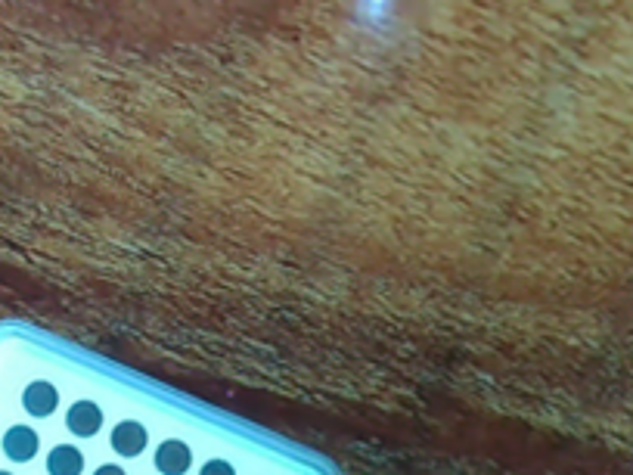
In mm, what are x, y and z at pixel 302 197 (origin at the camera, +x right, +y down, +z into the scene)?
(-4, -11, 369)

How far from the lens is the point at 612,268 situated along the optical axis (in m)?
0.38

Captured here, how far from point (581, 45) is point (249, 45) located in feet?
0.29

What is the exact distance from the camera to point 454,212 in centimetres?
37.4

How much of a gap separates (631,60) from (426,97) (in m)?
0.06

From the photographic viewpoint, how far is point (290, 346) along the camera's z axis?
0.36 m

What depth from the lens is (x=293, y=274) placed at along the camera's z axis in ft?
1.20

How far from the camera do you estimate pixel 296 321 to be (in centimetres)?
36.5

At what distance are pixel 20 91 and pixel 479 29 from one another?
12.2 cm

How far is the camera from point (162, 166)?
365 mm

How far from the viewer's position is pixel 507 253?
375 millimetres

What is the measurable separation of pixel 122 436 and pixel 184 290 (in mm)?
69

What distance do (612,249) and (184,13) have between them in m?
0.13

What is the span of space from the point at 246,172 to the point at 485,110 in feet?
0.21

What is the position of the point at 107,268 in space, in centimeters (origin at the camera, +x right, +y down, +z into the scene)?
(-5.4, 0.8, 36.0)

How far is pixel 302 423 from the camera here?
0.36m

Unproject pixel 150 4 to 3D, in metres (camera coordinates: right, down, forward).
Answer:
(-0.044, -0.061, 0.369)

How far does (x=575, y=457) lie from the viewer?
371 millimetres
